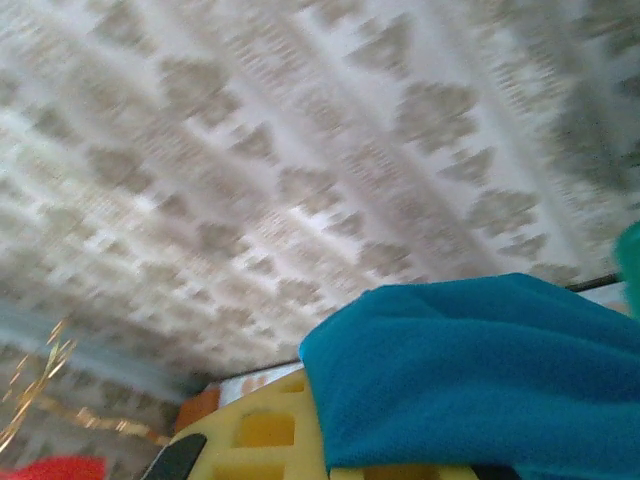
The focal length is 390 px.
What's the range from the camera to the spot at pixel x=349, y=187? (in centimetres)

38.4

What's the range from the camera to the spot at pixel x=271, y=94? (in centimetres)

31.5

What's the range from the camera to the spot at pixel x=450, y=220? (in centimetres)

40.2

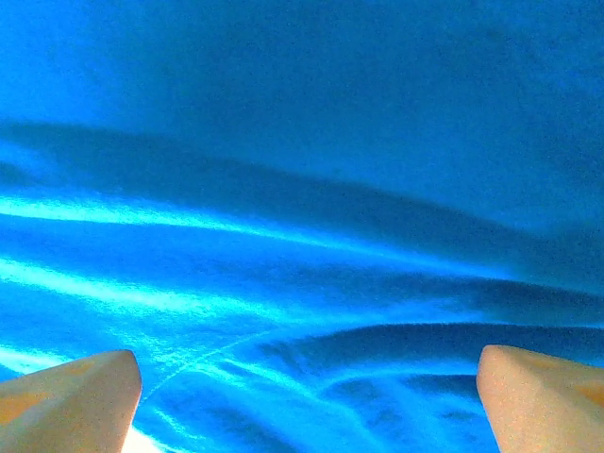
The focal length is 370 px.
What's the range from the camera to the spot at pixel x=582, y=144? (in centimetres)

8.0

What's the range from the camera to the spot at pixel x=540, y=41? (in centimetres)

7.2

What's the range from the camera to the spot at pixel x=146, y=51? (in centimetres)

8.6

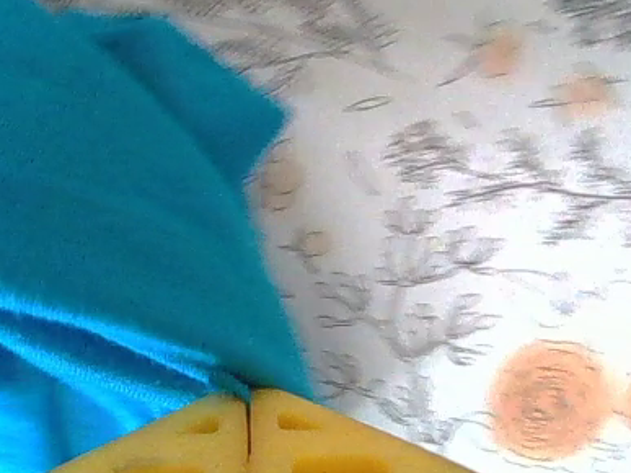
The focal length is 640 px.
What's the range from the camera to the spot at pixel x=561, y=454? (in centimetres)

20.9

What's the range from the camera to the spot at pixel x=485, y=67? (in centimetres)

17.5

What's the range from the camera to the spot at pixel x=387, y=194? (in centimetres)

17.6

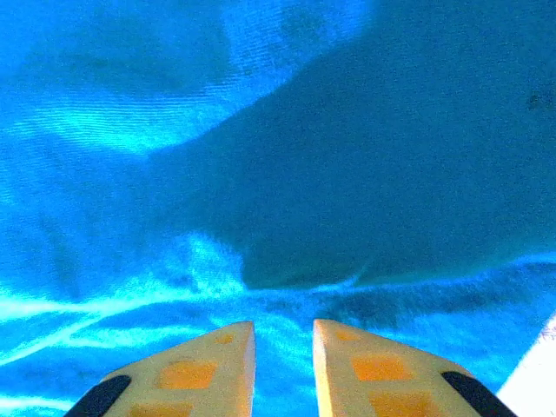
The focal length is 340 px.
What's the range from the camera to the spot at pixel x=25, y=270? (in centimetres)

9.8

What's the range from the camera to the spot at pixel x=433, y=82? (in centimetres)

7.8

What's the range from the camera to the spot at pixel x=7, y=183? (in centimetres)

9.2

